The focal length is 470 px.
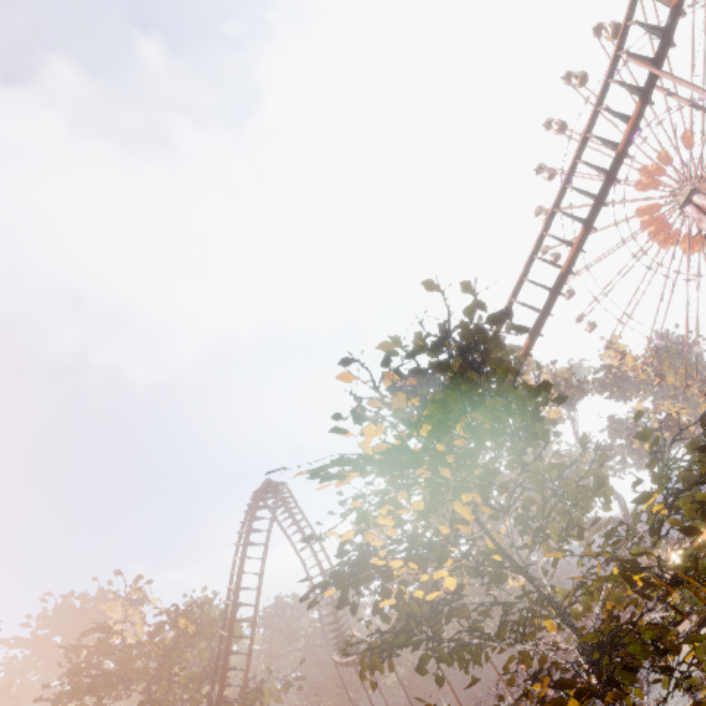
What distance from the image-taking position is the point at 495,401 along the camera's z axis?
4577mm

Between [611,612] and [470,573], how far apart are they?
247 cm

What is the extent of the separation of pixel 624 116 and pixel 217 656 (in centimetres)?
3533

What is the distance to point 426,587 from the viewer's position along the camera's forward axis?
20832 mm

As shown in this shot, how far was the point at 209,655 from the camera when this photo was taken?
3322 cm

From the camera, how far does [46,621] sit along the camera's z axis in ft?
236

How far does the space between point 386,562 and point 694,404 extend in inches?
3544

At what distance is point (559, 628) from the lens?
6276 millimetres

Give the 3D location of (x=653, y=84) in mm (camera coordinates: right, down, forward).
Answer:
(10150, -8954, 15166)

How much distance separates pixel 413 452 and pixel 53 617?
285ft

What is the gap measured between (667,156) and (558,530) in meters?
54.5

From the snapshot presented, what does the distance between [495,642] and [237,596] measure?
27834 mm

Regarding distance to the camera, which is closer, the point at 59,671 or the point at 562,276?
the point at 562,276

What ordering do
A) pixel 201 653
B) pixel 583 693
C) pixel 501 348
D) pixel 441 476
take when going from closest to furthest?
pixel 583 693 < pixel 441 476 < pixel 501 348 < pixel 201 653

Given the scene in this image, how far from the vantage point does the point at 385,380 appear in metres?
5.43

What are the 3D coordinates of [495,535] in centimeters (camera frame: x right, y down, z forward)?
(229, 290, 718)

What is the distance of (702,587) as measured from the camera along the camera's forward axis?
8.96 ft

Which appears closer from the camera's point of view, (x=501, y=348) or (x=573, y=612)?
(x=501, y=348)

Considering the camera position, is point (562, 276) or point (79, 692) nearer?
point (562, 276)

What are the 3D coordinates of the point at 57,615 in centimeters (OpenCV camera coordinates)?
(-4206, 3819, 7068)

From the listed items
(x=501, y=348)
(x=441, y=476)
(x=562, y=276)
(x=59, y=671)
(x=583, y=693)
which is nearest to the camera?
(x=583, y=693)

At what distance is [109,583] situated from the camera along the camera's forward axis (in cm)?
7263

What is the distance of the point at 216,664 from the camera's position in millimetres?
29182
